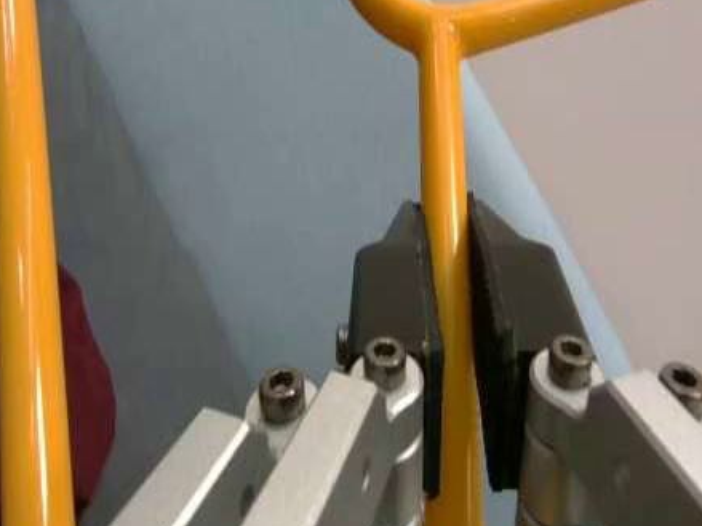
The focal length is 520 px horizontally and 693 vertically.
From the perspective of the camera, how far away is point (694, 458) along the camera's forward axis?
58 millimetres

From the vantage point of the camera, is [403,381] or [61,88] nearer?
[403,381]

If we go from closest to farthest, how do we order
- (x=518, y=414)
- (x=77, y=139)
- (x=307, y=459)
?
1. (x=307, y=459)
2. (x=518, y=414)
3. (x=77, y=139)

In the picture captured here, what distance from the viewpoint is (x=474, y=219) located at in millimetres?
116

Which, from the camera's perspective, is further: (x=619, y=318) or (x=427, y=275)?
(x=619, y=318)

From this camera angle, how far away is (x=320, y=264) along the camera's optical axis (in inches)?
23.61

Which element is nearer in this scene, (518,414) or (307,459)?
(307,459)

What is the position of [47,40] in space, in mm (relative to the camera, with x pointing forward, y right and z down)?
(573, -323, -178)

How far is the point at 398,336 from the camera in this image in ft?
0.28

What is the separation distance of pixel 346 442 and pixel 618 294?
0.67m

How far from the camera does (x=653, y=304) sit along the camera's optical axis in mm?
627

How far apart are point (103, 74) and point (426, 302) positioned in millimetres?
641

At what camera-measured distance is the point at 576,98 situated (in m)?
0.64

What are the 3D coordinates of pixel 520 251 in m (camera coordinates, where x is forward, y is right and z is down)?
(0.102, 0.034, -0.002)

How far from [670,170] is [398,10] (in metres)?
0.61

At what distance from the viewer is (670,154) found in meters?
0.61

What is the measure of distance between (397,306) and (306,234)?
515 mm

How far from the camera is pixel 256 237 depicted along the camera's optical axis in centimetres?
62.0

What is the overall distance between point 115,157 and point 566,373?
57.8cm

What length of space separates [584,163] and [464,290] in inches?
23.74

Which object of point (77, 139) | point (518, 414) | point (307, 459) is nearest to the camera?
point (307, 459)

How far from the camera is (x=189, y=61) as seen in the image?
639mm

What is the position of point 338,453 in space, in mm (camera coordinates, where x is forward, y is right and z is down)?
(65, -1, 18)
